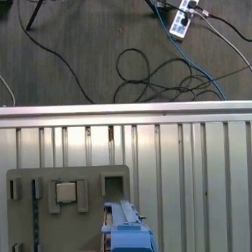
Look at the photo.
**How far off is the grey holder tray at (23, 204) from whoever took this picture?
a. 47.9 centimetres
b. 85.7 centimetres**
a

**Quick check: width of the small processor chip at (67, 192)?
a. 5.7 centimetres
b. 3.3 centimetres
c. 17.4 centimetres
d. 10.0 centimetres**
b

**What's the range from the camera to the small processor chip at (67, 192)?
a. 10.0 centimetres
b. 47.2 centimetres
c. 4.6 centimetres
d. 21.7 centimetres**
b

